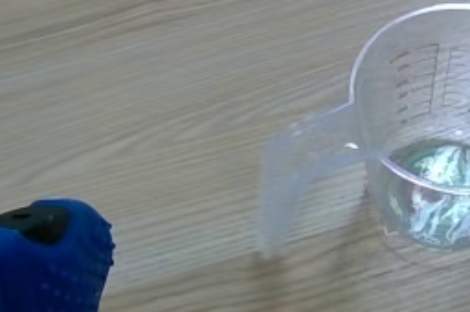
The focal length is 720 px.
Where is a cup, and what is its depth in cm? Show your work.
Pixel: (458, 112)
Edges: (417, 10), (424, 245)
Size in pixels = √((424 - 417)² + (245 - 10)²) = 235 px
True size ≈ 11.1 cm
Depth = focal length × true size / size in pixels = 720 × 11.1 / 235 = 34.0 cm
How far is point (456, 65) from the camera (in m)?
0.343
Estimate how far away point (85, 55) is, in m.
0.422
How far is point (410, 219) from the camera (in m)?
0.336
